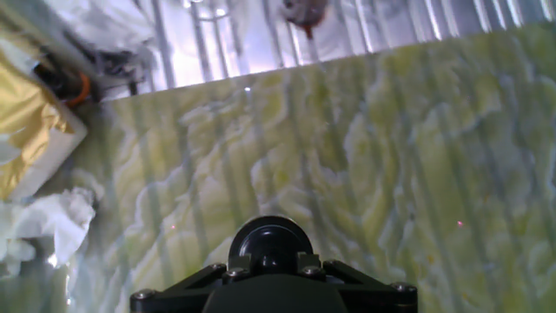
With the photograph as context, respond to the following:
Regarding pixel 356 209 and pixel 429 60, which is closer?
pixel 356 209

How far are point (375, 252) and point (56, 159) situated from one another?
0.325 m

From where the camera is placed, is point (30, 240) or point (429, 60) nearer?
point (30, 240)

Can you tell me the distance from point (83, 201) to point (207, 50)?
20.0cm

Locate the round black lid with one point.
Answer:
[269, 239]

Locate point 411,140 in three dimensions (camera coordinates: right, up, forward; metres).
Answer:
(0.142, 0.014, 0.427)

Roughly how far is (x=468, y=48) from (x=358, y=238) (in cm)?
24.9

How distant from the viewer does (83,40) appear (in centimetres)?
35.9

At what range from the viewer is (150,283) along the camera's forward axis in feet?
1.286

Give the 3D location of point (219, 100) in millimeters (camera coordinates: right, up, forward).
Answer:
(-66, 57, 422)

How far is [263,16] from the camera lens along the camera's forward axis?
0.440 metres

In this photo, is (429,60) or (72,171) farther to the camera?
(429,60)

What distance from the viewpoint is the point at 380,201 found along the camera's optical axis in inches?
16.36

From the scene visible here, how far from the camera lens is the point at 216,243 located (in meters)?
0.401

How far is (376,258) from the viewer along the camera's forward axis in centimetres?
40.6

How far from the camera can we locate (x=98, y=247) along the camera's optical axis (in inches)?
15.52

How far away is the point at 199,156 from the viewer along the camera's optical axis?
16.23 inches

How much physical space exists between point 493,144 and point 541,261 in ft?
0.431
